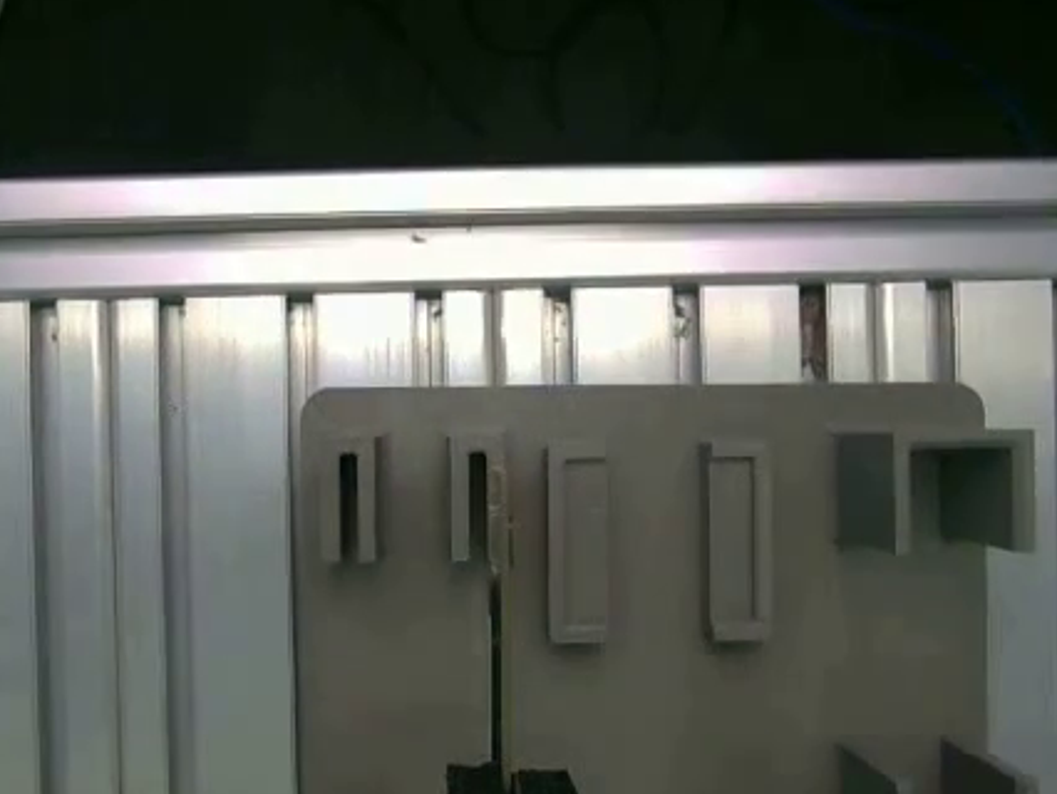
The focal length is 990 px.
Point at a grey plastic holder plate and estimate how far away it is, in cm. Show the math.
Position in the image: (748, 596)
Edges: (296, 645), (983, 645)
Apparent size = 983 - 296 = 687 px
True size: about 21.0 cm
Depth = focal length * true size / apparent size = 990 * 21.0 / 687 = 30.3 cm
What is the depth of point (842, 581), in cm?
29.7
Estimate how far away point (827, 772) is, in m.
0.296
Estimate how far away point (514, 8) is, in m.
1.129
